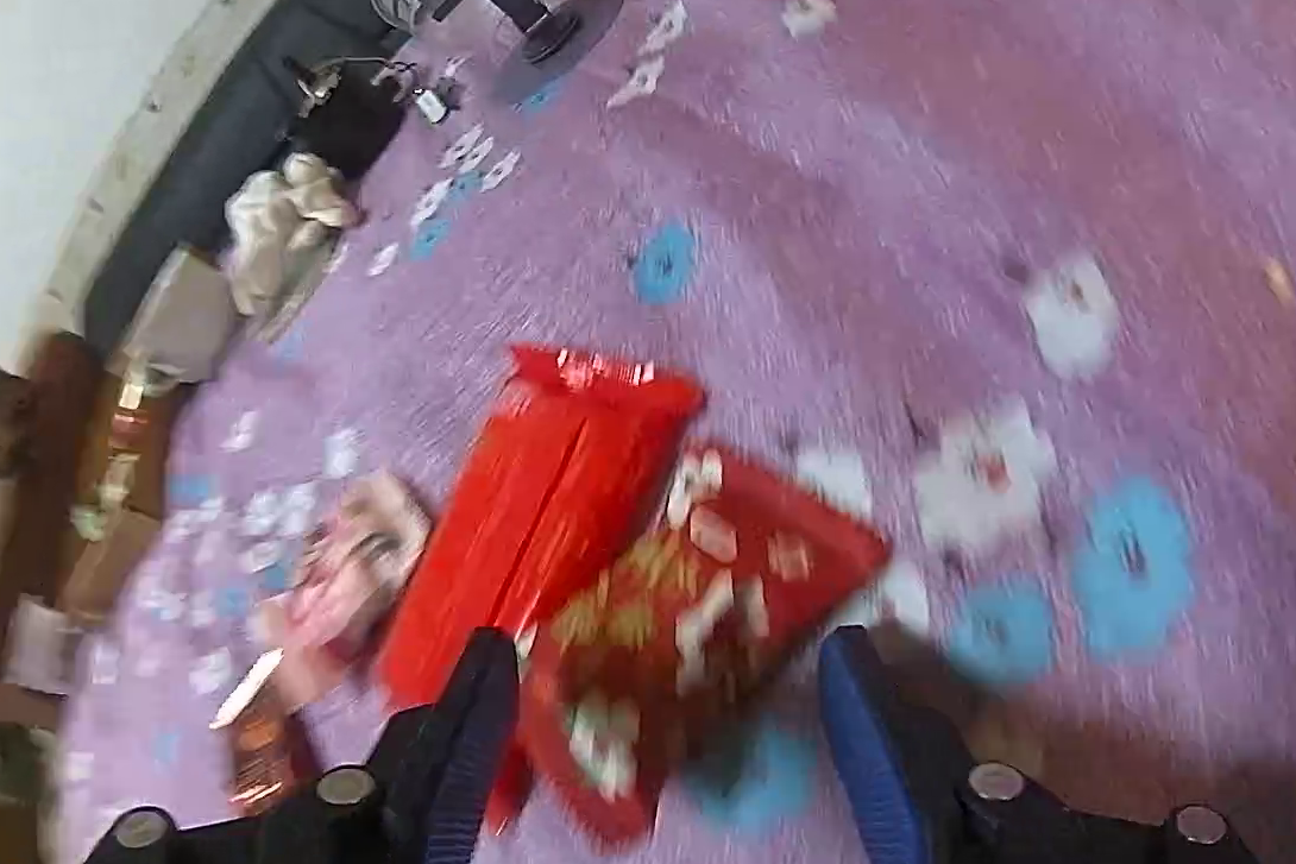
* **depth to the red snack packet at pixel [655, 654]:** 4.9 inches
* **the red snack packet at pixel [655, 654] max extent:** 2.9 inches
